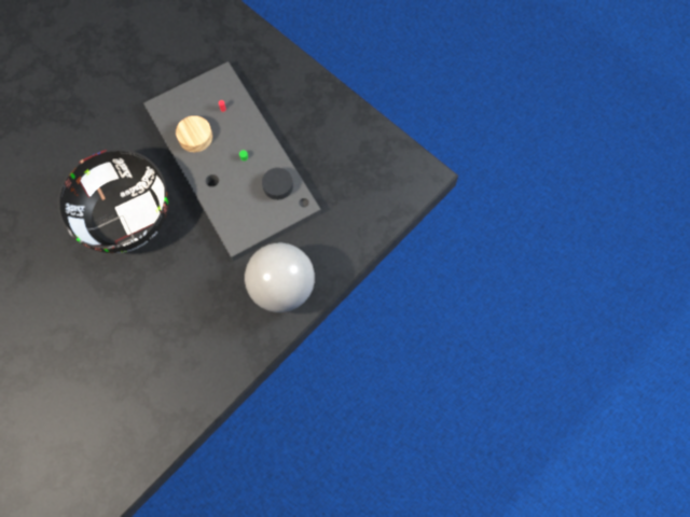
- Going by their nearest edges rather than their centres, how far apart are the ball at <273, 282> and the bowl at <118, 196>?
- 3.8 in
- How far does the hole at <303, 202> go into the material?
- 0.2 in
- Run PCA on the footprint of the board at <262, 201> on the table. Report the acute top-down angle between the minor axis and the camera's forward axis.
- 60 degrees
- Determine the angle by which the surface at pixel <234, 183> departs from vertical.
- 90 degrees
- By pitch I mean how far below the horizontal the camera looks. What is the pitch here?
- 70 degrees
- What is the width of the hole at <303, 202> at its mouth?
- 0.4 in
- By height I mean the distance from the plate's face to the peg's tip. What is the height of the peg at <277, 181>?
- 0.5 in
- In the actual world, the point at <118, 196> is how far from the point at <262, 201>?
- 5.9 in
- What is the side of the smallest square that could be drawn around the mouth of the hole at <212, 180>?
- 0.6 in
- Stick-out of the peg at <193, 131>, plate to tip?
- 0.5 in
